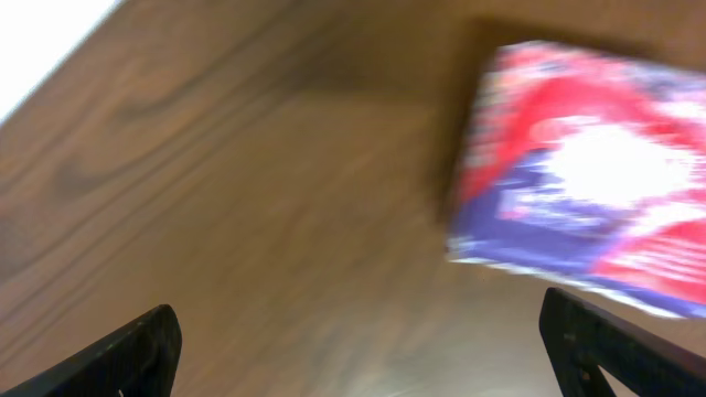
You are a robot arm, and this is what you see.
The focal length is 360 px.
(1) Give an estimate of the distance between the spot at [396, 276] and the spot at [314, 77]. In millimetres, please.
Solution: about 154 mm
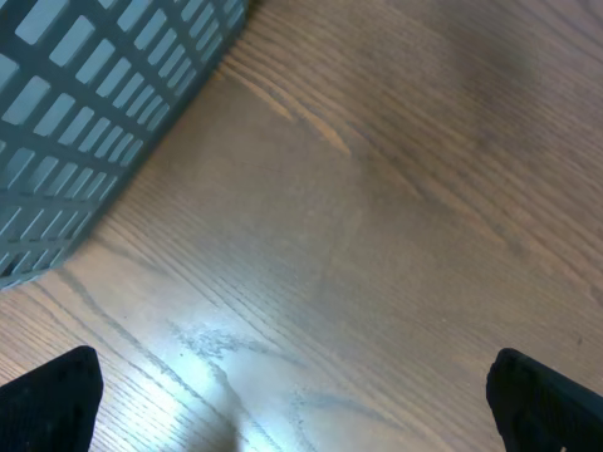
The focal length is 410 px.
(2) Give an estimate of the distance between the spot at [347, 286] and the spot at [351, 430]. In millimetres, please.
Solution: about 127 mm
